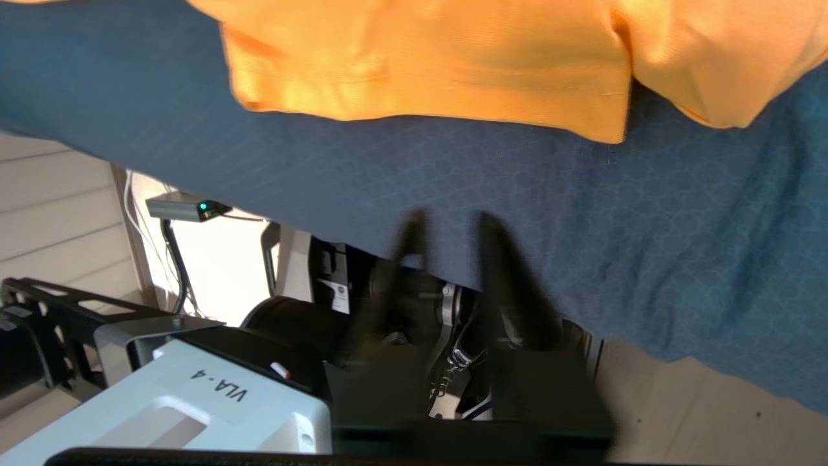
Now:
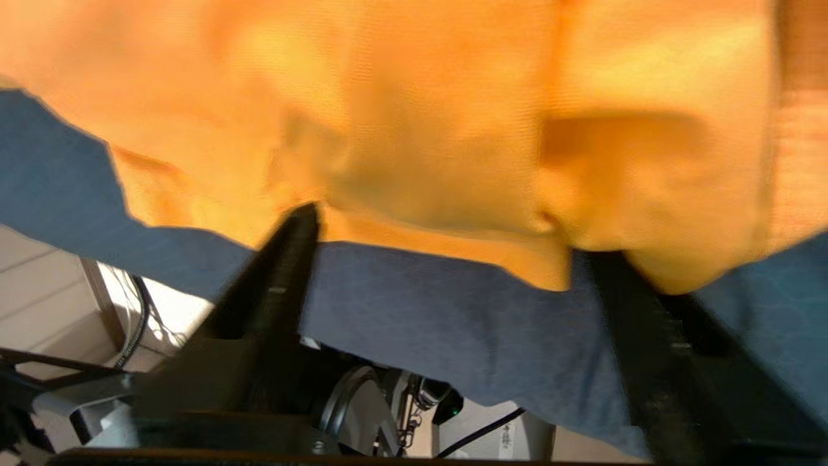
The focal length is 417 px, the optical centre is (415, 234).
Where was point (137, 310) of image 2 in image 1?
[175, 293]
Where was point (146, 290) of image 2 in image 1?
[185, 271]
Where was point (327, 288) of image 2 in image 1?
[399, 167]
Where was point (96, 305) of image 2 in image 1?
[139, 284]
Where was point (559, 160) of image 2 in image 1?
out of view
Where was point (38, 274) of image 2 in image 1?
[91, 249]
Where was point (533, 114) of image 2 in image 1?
out of view
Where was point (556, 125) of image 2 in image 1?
out of view
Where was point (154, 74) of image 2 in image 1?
out of view
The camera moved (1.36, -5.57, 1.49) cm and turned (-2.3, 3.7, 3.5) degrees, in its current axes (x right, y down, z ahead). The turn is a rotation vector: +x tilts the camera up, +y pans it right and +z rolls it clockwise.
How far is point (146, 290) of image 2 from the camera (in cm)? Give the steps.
In image 1: (185, 271)
Lens distortion: small
Without the rotation = (185, 271) rotated by (2.3, -3.7, -3.5) degrees = (152, 271)
Parallax in y = 271 - 290 = -19 px
Pixels from centre = 271 - 234 = 37 px
Depth = (focal length × move down - pixels from centre × move ahead) / parallax = (417 × (-5.57) - 37 × 1.49) / (-19) = (-2322.69 - 55.13) / (-19) = -2377.82 / (-19) = 125.1 cm
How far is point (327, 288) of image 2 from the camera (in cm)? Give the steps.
In image 1: (399, 167)
Lens distortion: small
Without the rotation = (399, 167) rotated by (2.3, -3.7, -3.5) degrees = (367, 151)
Parallax in y = 151 - 288 = -137 px
Pixels from centre = 151 - 234 = -83 px
Depth = (focal length × move down - pixels from centre × move ahead) / parallax = (417 × (-5.57) - (-83) × 1.49) / (-137) = (-2322.69 - (-123.67)) / (-137) = -2199.02 / (-137) = 16.1 cm
